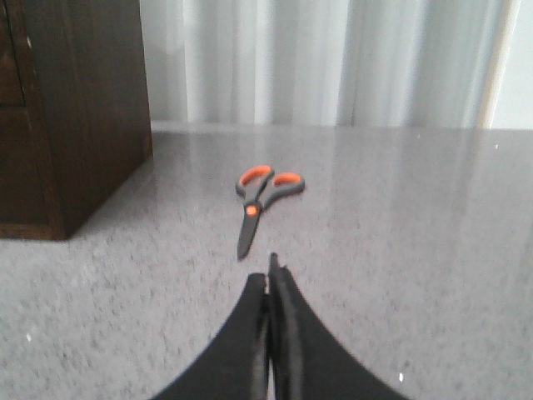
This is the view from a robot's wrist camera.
Prompt: To push the drawer at pixel (21, 193) off the nearer of the photo's left and right edges, which side of it do I poke, left or right?
Response: right

Prompt: For the drawer at pixel (21, 193) to come late in a sideways sweep across the picture, which side should the sweep start on, right or left?
Response: right

